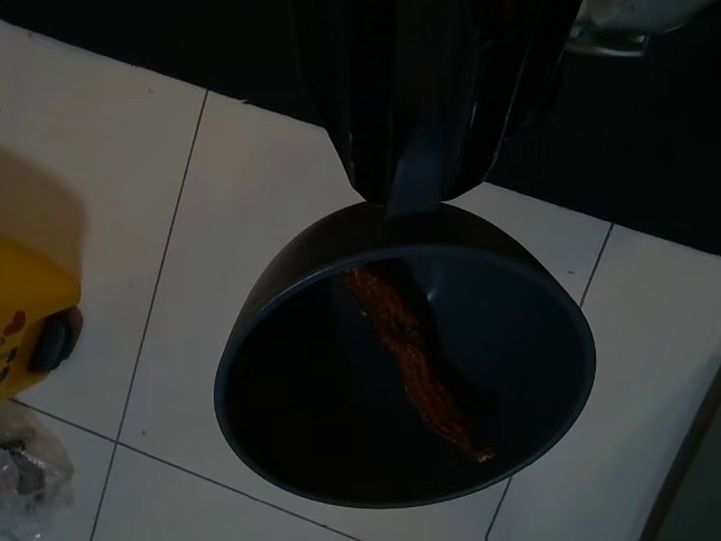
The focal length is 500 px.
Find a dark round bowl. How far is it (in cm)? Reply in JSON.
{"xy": [316, 412], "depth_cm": 18.1}
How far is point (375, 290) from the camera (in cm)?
16.6
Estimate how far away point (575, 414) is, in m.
0.150
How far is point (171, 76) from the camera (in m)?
0.691
